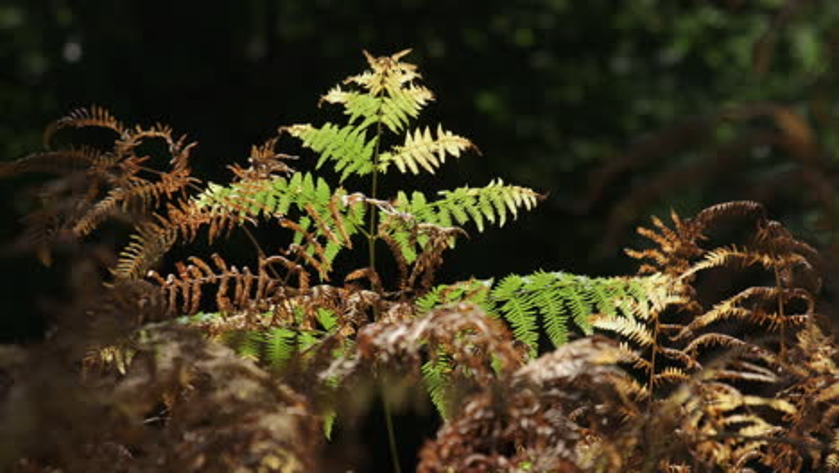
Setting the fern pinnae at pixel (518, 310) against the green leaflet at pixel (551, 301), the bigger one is the green leaflet.
